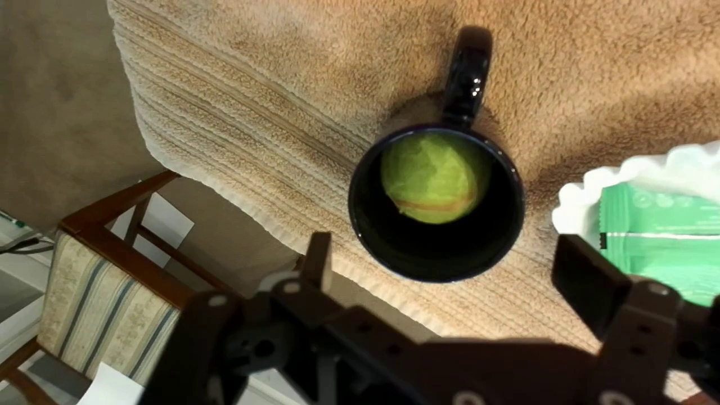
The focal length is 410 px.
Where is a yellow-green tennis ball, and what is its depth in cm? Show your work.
Location: (430, 180)
Opposite edges: (380, 178), (489, 178)
Span in pixels = 489 - 380 = 109 px
True span ~ 5.5 cm
Distance from the camera = focal length * true span / span in pixels = 410 * 5.5 / 109 = 20.7 cm
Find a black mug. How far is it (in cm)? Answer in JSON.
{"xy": [444, 256], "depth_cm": 21.6}
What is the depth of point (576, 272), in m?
0.142
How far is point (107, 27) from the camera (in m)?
1.133
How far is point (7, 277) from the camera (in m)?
1.419
